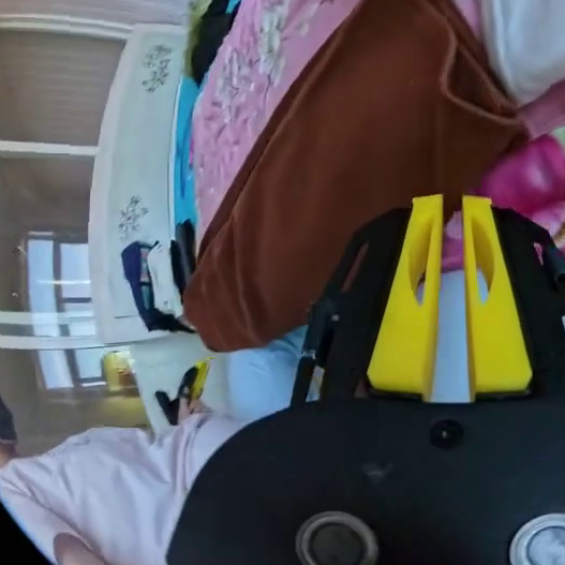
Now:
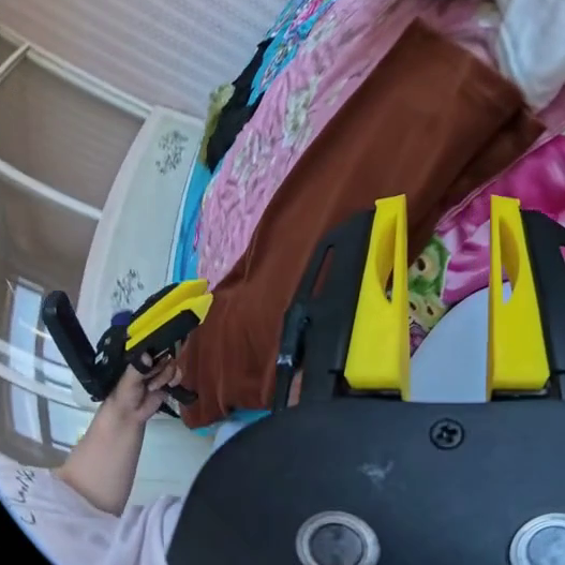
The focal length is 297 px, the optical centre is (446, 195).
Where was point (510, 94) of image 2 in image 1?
[492, 77]
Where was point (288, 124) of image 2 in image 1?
[264, 46]
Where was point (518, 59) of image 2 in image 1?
[506, 36]
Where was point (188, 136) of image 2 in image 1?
[172, 47]
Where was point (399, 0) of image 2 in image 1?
out of view
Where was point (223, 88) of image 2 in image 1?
out of view
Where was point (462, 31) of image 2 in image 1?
out of view
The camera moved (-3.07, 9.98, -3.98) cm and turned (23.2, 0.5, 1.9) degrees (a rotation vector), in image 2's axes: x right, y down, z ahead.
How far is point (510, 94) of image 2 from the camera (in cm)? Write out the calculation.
Match in image 1: (492, 77)
Lens distortion: too large to triangulate
Estimated depth ≈ 27.7 cm
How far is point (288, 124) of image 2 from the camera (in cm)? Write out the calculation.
Match in image 1: (264, 46)
Lens distortion: too large to triangulate
Estimated depth ≈ 66.4 cm
